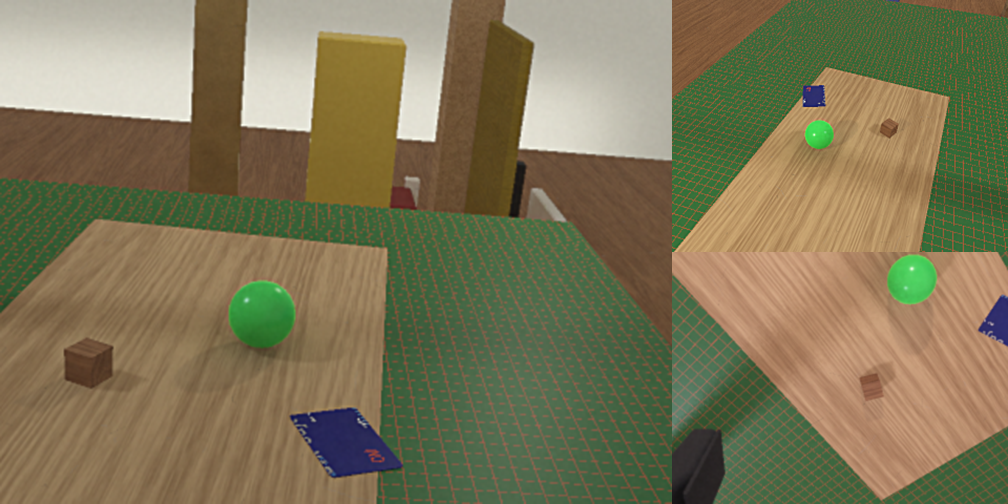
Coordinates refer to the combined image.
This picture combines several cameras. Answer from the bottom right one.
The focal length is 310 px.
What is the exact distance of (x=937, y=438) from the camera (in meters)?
0.497

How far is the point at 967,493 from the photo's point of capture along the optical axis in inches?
21.34

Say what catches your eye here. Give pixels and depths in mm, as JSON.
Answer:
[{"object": "cube", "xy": [871, 387], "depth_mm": 430}, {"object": "ball", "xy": [911, 279], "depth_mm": 349}]

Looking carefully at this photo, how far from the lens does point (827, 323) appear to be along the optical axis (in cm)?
42.0

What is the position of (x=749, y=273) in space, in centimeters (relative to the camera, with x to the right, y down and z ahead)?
(-11.5, -13.2, 39.0)

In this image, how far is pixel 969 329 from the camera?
0.432 m

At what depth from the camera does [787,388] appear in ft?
1.489

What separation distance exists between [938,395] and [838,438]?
0.163 m

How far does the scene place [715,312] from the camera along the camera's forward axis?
0.407m

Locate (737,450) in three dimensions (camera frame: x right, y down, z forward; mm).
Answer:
(-161, 114, 491)

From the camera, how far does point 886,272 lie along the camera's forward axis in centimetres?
39.8

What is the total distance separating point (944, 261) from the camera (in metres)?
0.396

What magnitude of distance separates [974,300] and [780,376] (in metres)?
0.280

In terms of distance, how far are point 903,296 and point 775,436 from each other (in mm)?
281
